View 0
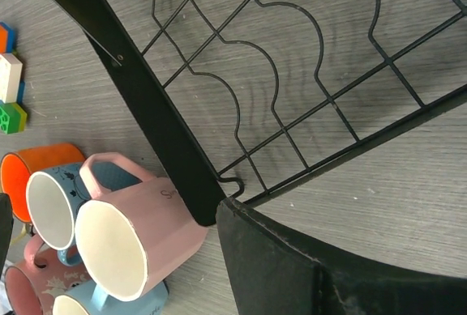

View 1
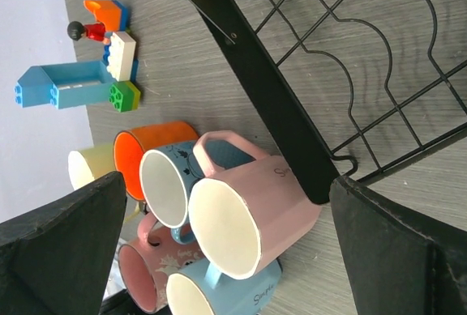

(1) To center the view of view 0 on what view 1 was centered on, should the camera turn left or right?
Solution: left
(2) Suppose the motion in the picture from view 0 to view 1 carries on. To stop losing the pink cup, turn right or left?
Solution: right
